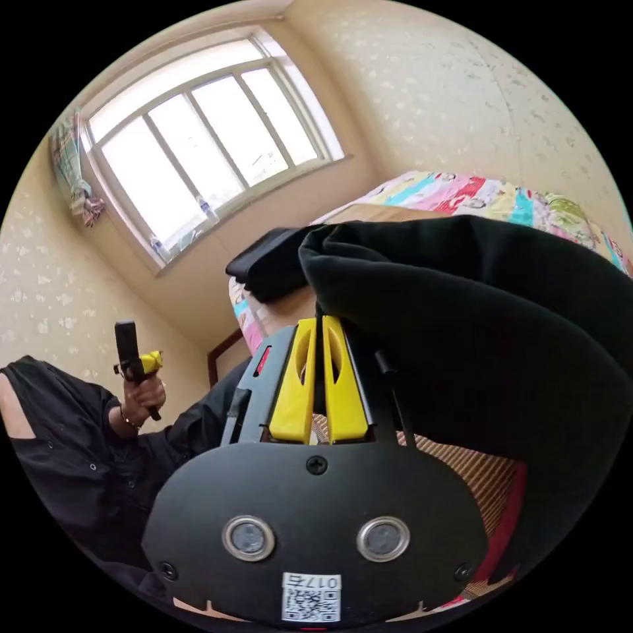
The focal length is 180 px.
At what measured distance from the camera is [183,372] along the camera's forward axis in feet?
3.672

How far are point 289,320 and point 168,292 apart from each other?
1238 millimetres

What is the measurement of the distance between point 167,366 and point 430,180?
2.075 meters

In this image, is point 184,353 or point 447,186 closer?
point 447,186

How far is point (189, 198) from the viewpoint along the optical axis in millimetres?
1010

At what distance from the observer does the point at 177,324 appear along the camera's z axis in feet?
4.171

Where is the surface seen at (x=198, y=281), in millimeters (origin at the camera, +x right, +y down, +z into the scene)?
(-873, -317, 1193)

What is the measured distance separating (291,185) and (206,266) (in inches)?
33.74

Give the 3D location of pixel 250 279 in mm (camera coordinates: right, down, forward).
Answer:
(-187, -126, 502)

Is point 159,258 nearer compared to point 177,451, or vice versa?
point 177,451

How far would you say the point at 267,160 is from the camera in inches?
44.32

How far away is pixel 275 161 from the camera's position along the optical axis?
1.150m

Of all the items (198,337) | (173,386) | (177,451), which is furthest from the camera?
(198,337)

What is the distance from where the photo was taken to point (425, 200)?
0.643 m

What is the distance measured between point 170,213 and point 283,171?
962 millimetres

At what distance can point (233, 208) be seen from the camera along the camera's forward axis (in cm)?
107.5

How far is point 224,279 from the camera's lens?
50.17 inches

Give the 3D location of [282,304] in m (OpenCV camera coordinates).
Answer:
(-0.099, -0.057, 0.547)

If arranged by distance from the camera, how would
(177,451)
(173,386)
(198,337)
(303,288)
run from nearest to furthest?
(177,451), (303,288), (173,386), (198,337)

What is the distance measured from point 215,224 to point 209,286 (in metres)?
0.458

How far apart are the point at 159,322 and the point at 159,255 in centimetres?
50.9

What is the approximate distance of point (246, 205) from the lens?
1.078m

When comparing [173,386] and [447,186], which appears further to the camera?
[173,386]
